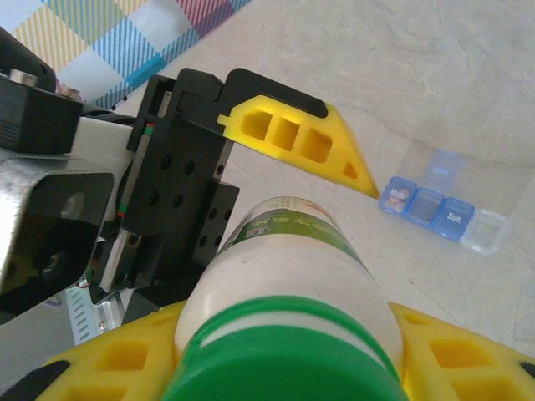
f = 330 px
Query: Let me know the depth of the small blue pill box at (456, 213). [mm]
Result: 322 mm.
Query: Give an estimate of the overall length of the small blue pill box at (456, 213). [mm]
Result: 40 mm.
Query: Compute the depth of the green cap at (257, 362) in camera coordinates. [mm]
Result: 47 mm.
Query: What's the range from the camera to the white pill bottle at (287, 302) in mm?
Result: 58 mm.
